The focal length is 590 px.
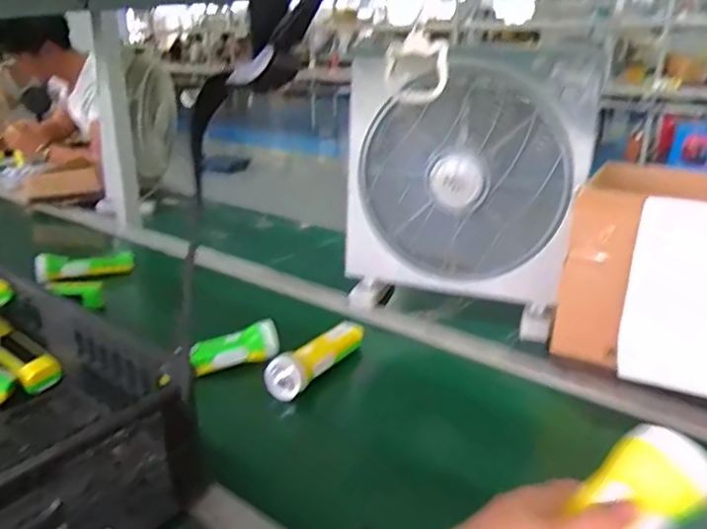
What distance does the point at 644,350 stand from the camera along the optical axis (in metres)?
0.688

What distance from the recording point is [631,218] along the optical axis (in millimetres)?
720

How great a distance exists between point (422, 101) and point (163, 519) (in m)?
0.669

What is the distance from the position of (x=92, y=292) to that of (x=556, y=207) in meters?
0.756

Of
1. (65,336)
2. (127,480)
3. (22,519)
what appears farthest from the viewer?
(65,336)

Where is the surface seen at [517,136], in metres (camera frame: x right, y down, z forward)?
(0.242, -0.188, 0.865)

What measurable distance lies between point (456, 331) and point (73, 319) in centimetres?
56.2

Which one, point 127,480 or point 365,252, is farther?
point 365,252

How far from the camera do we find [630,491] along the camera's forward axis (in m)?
0.362

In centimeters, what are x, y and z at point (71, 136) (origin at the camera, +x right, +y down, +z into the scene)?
(-106.4, -48.2, 221.7)

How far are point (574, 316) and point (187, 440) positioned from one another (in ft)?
1.727

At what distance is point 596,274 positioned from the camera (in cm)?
76.4

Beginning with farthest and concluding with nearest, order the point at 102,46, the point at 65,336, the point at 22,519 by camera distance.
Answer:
the point at 102,46 → the point at 65,336 → the point at 22,519

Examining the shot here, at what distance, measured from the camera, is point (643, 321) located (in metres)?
0.692

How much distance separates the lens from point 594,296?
77.4cm

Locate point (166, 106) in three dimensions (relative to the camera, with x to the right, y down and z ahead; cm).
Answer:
(-51.0, -43.2, 160.1)

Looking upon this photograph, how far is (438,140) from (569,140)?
0.631ft

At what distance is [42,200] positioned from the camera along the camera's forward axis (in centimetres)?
153.8

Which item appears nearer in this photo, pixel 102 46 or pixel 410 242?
pixel 410 242

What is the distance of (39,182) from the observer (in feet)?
5.200

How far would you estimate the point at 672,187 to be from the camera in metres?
0.797

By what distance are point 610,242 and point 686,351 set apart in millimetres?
155

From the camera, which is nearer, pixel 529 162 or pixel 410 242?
pixel 529 162
